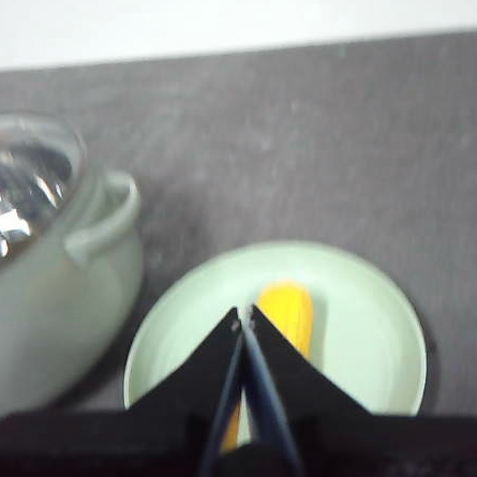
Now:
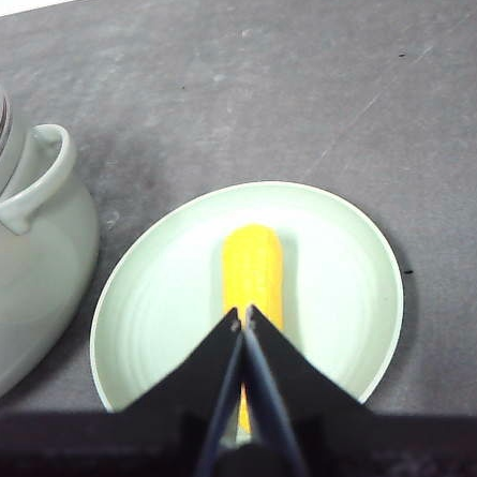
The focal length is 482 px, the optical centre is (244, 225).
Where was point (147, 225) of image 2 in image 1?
[187, 271]
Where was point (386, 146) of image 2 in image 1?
[419, 225]
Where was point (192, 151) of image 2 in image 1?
[235, 208]
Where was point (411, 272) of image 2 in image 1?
[435, 347]
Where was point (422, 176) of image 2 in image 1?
[452, 257]
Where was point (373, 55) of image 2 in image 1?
[413, 140]
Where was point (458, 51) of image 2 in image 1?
out of view
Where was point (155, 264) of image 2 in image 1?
[192, 307]
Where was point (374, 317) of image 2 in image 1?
[397, 385]
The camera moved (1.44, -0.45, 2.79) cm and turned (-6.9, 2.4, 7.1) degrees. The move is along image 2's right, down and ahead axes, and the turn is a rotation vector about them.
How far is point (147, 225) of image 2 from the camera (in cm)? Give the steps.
Same point in image 1: (187, 271)
Lens distortion: small
Corrected for the turn = (187, 271) rotated by (6.9, -2.4, -7.1) degrees = (169, 221)
Shift in x = 169 − 147 = 22 px
Pixels from centre = 169 − 244 = -75 px
Depth = (focal length × move right − pixels from centre × move ahead) / shift = (482 × 1.44 − (-75) × 2.79) / 22 = (694.08 − (-209.25)) / 22 = 903.33 / 22 = 41.1 cm
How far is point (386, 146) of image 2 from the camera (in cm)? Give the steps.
Same point in image 1: (419, 225)
Lens distortion: small
Corrected for the turn = (419, 225) rotated by (6.9, -2.4, -7.1) degrees = (393, 147)
Shift in x = 393 − 386 = 7 px, too small to triangulate
Depth by eye ≈ 39.5 cm
